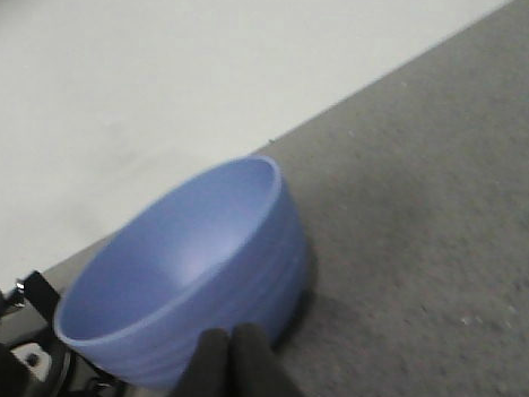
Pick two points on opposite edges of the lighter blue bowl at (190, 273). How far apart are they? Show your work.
Real span ≈ 13.3 cm
Edges: (58, 335), (302, 228)
Span in the image = √((302 - 58)² + (335 - 228)²) = 266 px
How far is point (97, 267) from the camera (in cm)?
34.8
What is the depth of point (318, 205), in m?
0.401
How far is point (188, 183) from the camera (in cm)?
36.6
